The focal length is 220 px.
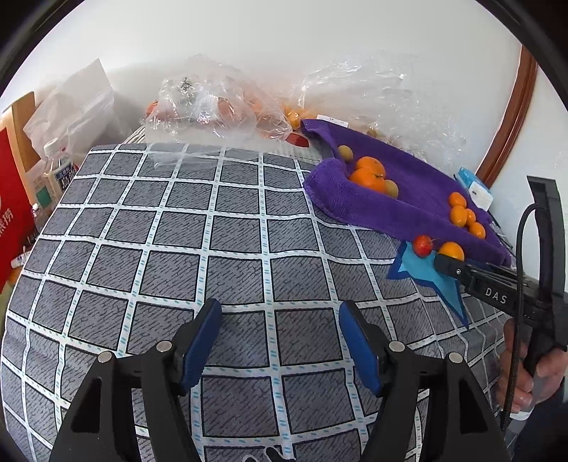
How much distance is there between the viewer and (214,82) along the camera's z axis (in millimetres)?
243

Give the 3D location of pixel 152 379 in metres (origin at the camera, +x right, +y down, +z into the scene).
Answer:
(-0.042, 0.044, 0.053)

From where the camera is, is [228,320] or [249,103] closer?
[228,320]

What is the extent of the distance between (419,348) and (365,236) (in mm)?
110

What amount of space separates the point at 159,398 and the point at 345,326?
0.088m

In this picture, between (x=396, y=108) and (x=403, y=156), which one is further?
(x=396, y=108)

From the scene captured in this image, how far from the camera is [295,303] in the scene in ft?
0.427

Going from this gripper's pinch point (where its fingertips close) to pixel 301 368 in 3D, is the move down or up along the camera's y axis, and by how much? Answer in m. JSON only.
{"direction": "down", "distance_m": 0.031}

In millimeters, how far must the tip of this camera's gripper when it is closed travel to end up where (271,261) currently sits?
31

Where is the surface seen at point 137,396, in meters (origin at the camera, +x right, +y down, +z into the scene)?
(-0.071, 0.075, 0.071)

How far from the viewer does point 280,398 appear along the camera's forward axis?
0.091 metres

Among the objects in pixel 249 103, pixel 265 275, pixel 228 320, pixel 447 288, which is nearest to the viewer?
pixel 228 320

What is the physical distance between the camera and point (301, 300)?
0.434 ft

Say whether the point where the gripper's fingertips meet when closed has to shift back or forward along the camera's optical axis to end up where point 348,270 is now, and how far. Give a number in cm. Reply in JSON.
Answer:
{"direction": "forward", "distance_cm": 3.0}

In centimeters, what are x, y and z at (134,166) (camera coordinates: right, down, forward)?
(-14.8, -8.1, 17.4)

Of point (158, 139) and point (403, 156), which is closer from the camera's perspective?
point (158, 139)

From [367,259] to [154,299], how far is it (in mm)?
160

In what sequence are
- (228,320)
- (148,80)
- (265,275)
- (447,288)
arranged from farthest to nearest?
1. (148,80)
2. (447,288)
3. (265,275)
4. (228,320)

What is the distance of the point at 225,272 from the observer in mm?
136

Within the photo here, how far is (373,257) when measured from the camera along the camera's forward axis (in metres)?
0.177

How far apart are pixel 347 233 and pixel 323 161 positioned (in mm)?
73

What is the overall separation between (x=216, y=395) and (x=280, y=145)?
30.0 centimetres

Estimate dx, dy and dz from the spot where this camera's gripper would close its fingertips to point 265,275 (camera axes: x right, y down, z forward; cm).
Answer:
(-1.0, -1.6, 1.0)

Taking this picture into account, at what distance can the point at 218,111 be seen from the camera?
0.772 ft

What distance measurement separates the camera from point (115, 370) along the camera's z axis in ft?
0.174

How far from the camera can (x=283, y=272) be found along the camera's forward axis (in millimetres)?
144

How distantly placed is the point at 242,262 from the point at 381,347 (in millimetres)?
100
